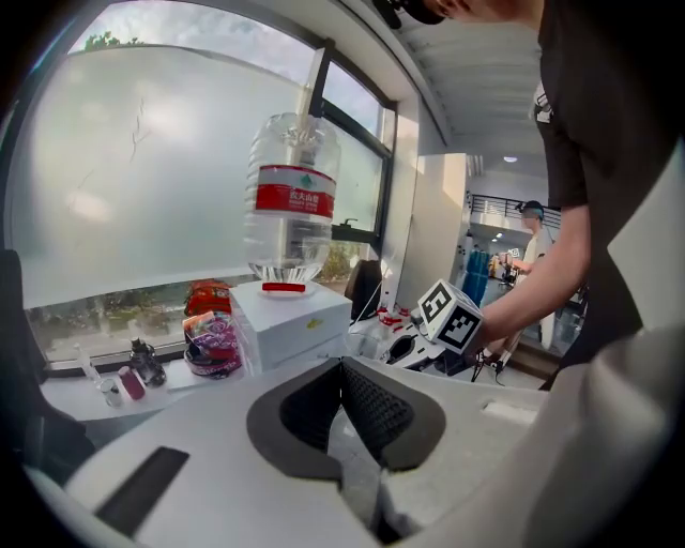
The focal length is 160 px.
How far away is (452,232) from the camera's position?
1108 mm

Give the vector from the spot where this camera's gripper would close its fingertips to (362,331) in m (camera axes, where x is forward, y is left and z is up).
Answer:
(1.030, -0.142, -0.371)

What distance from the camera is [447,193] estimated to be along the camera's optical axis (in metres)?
1.086

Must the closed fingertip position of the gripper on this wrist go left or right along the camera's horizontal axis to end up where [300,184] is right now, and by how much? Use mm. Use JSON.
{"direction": "left", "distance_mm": 99}

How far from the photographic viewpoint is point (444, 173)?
1.072m

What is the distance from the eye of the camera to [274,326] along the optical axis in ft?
1.039

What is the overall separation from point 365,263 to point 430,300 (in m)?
1.041

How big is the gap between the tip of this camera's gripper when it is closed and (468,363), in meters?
0.270

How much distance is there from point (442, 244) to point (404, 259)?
1.193 ft

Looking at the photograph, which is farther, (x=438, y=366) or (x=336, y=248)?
(x=336, y=248)

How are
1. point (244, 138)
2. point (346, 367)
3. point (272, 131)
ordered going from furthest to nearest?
point (244, 138)
point (272, 131)
point (346, 367)

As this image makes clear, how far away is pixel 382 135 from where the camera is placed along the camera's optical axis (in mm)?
1344

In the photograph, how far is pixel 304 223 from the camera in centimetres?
35.9

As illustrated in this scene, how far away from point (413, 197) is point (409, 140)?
0.595 metres

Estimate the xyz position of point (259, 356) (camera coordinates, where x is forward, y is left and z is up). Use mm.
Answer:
(307, 179, -182)

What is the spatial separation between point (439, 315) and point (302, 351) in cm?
33.8

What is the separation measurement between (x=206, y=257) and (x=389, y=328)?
1.168 metres

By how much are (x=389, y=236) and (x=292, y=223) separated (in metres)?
1.307

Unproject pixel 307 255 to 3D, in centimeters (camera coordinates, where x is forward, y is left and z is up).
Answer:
(40.1, 8.6, 4.6)

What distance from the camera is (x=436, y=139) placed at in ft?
4.900

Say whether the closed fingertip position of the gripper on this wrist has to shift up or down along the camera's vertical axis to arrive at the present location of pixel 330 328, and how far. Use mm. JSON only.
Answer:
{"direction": "down", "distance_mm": 104}

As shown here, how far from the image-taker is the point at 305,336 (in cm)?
38.4

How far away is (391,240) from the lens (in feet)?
4.885

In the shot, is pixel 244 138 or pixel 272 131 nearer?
pixel 272 131

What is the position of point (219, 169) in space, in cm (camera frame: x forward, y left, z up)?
(59.1, 59.1, 50.5)

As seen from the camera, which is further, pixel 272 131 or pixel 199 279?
pixel 199 279

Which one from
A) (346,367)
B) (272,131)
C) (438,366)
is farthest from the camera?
(272,131)
